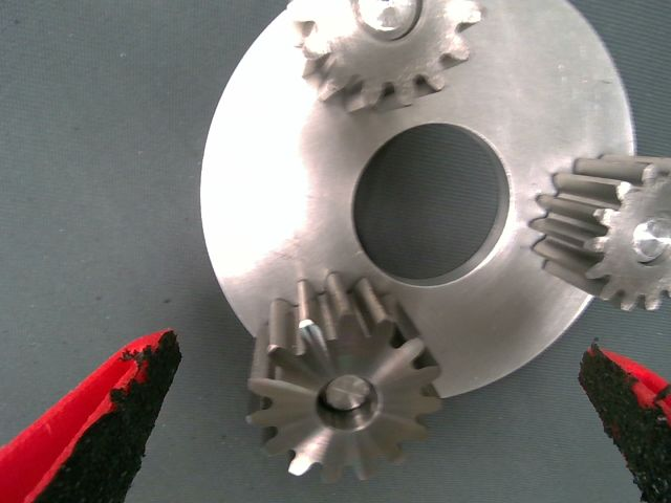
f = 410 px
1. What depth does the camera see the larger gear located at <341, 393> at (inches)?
About 4.2 in
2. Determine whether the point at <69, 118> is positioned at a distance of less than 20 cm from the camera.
Yes
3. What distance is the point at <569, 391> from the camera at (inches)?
About 6.4 in
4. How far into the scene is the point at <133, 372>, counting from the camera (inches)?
About 3.1 in
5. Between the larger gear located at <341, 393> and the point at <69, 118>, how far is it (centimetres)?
About 10.5 cm
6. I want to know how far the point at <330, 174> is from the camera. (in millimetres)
About 119 mm
